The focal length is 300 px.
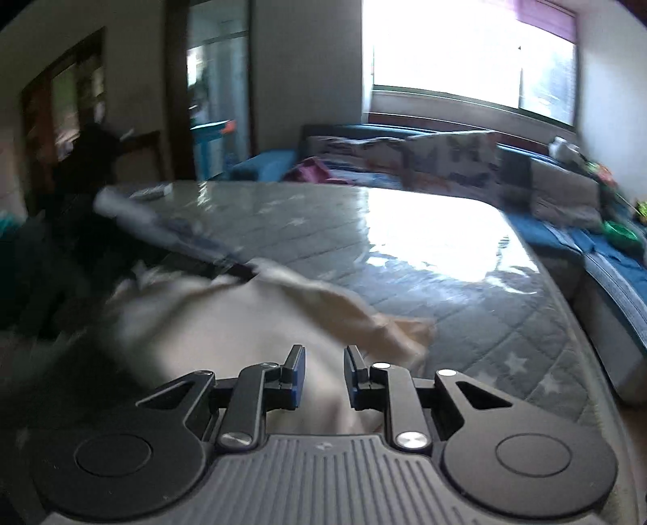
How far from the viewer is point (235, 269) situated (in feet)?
0.839

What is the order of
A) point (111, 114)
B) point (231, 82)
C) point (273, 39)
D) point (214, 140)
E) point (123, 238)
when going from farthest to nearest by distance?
point (231, 82), point (214, 140), point (111, 114), point (273, 39), point (123, 238)

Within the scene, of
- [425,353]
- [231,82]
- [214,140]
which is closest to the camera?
[425,353]

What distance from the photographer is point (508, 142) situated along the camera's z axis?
73.78 inches

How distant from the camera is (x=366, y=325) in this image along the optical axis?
0.209 metres

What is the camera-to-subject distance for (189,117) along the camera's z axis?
2184 millimetres

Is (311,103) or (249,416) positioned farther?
(311,103)

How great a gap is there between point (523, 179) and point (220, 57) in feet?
13.349

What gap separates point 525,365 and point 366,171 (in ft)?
5.419

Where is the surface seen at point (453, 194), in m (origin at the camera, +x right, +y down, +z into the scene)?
(0.769, -0.506, 1.605)

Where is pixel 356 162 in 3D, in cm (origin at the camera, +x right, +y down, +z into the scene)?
(19.8, -70.5, 169.8)

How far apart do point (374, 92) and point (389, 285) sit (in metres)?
2.499

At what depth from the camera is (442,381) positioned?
85 mm

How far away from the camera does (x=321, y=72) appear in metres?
1.674

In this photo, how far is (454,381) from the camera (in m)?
0.083

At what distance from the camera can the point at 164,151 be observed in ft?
7.067

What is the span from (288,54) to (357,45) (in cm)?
47.4

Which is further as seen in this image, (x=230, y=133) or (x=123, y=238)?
(x=230, y=133)

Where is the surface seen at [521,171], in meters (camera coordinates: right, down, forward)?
(1.303, -0.716, 1.565)

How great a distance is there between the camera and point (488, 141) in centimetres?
149.4

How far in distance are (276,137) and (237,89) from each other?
2.493 metres

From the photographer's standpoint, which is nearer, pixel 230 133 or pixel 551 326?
pixel 551 326

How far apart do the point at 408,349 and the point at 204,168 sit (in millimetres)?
3372
